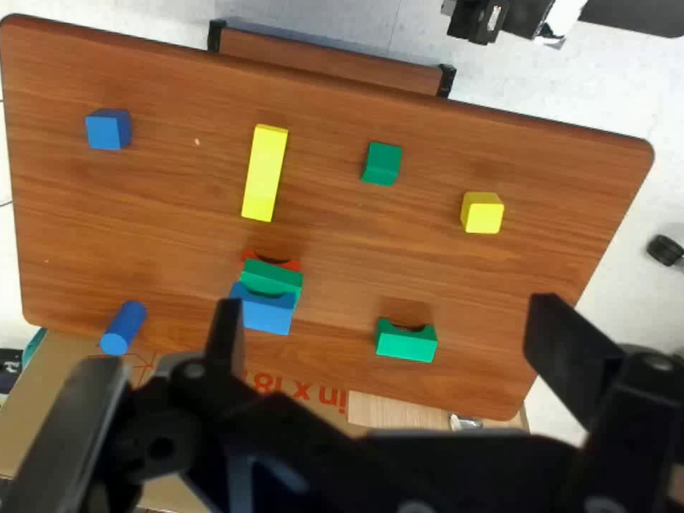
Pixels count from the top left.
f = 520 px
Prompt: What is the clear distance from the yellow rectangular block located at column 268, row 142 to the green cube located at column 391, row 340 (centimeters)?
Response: 16.2

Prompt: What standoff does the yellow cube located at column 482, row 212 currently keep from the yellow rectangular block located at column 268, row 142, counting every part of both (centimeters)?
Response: 17.1

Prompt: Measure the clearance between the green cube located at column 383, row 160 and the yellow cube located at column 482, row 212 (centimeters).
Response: 6.9

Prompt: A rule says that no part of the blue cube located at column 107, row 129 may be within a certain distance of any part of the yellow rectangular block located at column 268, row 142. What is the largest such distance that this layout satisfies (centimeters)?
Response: 11.0

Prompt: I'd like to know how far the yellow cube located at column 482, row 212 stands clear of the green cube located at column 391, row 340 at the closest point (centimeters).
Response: 12.3

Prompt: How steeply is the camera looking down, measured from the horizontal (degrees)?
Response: 61

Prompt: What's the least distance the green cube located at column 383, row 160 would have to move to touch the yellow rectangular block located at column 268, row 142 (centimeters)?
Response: 7.3

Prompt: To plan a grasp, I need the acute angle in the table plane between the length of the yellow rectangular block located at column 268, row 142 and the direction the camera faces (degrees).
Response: 13

